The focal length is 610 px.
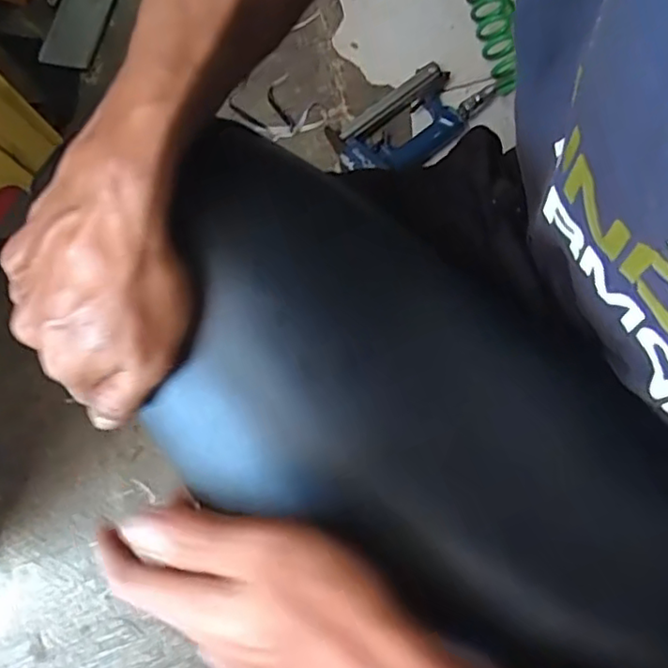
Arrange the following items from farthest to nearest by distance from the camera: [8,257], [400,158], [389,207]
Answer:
1. [400,158]
2. [389,207]
3. [8,257]

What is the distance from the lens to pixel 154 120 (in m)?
0.269

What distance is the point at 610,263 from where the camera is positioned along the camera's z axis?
321mm

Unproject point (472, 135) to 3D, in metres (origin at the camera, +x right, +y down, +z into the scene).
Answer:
(0.133, -0.190, 0.587)

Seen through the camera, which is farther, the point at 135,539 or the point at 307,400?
the point at 307,400

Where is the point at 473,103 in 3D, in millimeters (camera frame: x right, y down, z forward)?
(191, -315, 838)

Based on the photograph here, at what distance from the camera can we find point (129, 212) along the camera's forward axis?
270mm

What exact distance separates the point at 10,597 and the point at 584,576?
66.3 cm

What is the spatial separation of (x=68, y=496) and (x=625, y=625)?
0.646m

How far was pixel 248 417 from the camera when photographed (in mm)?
309

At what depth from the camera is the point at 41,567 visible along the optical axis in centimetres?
71.6

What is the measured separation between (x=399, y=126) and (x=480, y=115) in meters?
0.113

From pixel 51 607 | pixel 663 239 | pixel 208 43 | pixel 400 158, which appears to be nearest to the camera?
pixel 663 239

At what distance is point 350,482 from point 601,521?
0.506 feet

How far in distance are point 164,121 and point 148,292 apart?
0.249ft

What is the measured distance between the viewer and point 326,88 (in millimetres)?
899

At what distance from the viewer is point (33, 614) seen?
70.2cm

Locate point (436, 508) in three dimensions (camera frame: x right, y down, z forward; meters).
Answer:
(0.052, 0.089, 0.311)

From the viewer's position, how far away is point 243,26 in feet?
0.969

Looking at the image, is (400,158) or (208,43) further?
(400,158)

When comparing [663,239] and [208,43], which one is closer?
[663,239]

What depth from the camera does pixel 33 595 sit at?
708 millimetres

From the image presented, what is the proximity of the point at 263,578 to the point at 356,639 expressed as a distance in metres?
0.043
